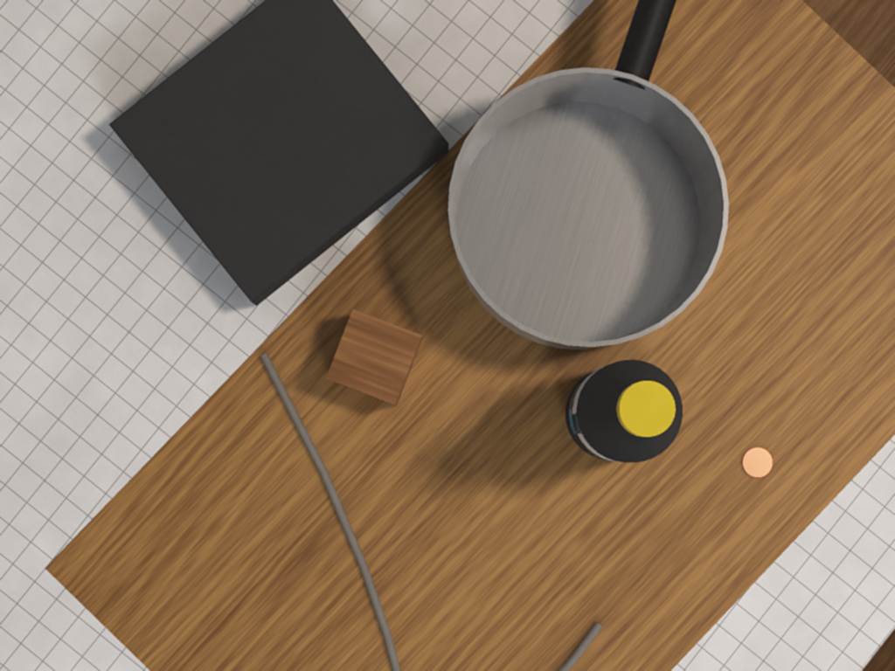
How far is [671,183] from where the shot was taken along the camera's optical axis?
4.301ft

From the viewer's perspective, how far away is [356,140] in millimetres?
1273

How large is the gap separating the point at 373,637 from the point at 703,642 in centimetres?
21.3

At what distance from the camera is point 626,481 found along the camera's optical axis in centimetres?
130.5

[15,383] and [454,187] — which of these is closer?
[454,187]

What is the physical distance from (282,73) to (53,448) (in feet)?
0.933

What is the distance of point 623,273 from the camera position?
130.8 centimetres

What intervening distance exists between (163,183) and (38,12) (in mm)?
154

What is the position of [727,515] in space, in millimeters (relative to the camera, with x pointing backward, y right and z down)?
(-1304, 181, 116)

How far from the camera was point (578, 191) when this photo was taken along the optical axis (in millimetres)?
1311

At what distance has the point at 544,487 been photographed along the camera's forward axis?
130.5 cm

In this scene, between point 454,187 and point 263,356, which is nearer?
point 454,187

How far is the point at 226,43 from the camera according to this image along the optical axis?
4.186ft

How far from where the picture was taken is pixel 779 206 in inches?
51.75

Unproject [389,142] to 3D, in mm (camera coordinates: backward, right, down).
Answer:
(-1273, -37, -122)

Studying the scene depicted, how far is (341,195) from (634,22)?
21.2 cm
